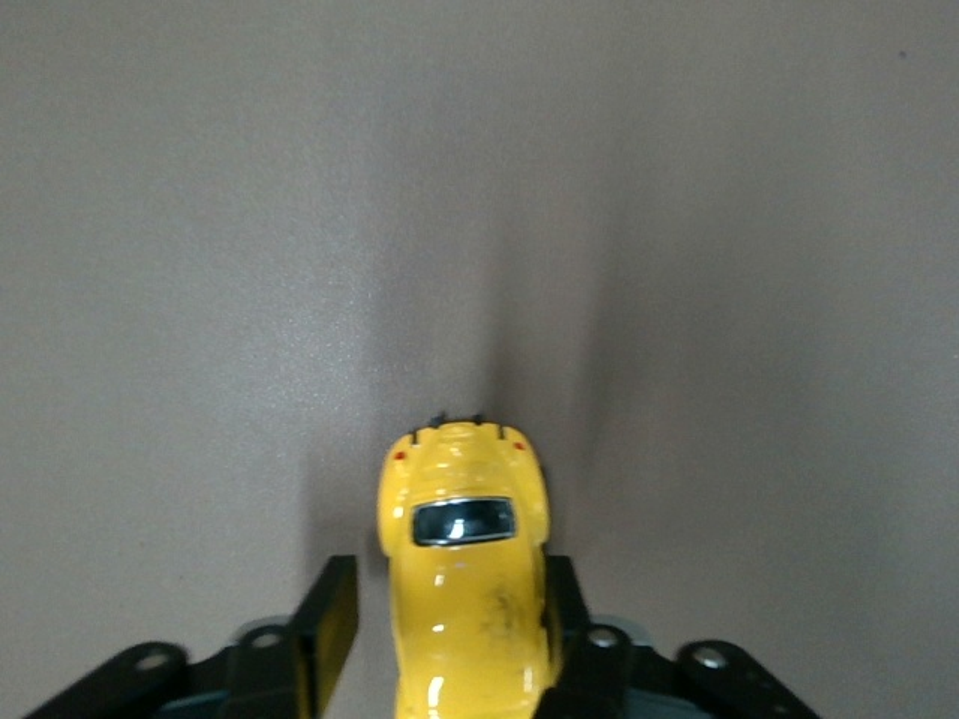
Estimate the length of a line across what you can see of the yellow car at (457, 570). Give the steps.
True size ≈ 3.7 cm
Edge pixels: (390, 573), (543, 567)
Size in the image = √((543 − 390)² + (573 − 567)²) = 153 px
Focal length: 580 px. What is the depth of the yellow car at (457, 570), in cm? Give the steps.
Depth = focal length × true size ÷ size in the image = 580 × 3.7 ÷ 153 = 14.0 cm
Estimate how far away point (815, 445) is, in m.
0.175
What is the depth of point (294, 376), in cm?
16.7
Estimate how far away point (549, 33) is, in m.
0.163
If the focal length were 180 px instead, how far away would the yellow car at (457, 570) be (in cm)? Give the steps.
Depth = focal length × true size ÷ size in the image = 180 × 3.7 ÷ 153 = 4.4 cm
